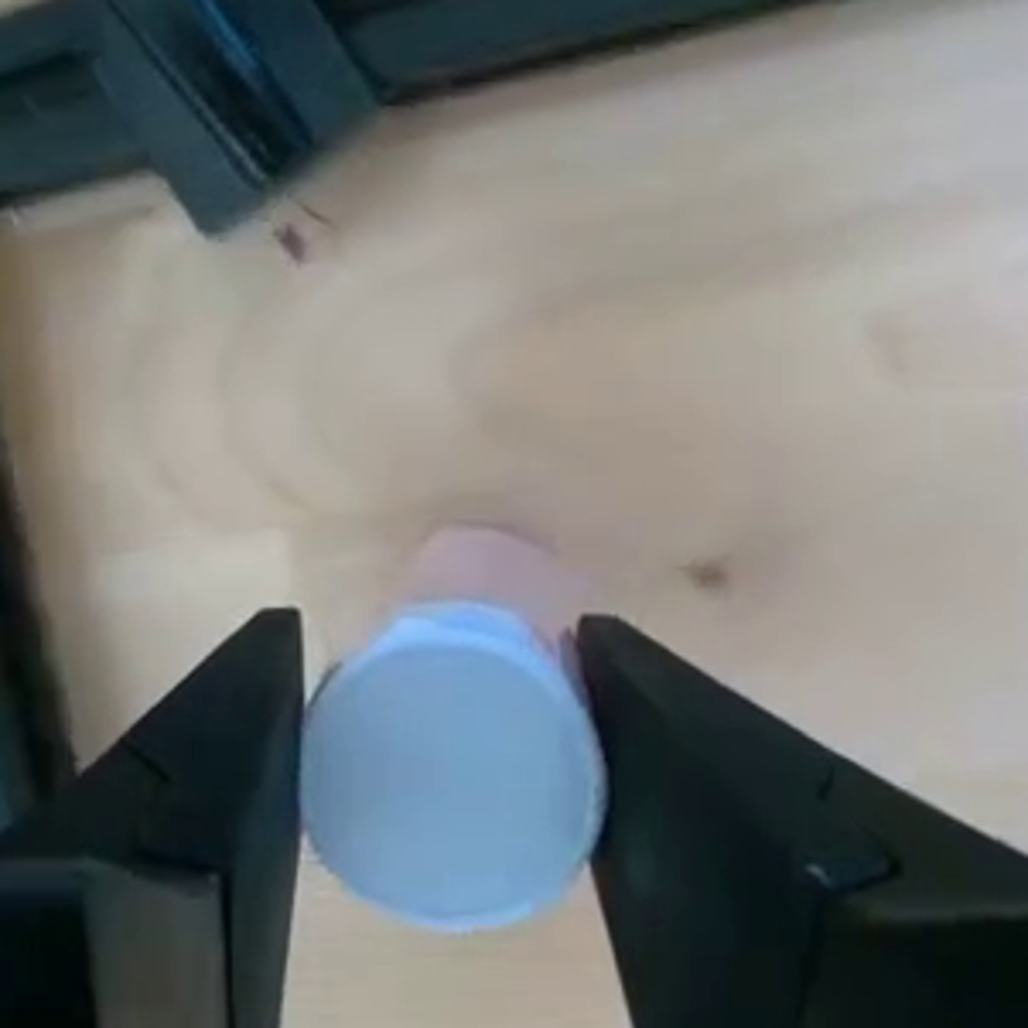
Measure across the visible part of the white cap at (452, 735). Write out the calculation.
Real size ~ 2.7 cm
Opposite edges: (452, 602), (452, 930)
Apparent size = 930 - 602 = 328 px
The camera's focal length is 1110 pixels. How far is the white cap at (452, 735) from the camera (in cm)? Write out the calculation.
Depth = focal length * real size / apparent size = 1110 * 2.7 / 328 = 9.1 cm
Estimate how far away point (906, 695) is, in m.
0.14
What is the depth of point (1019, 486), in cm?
13.3
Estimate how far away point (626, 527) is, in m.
0.14
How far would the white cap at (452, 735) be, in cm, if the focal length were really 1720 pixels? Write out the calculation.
Depth = focal length * real size / apparent size = 1720 * 2.7 / 328 = 14.2 cm
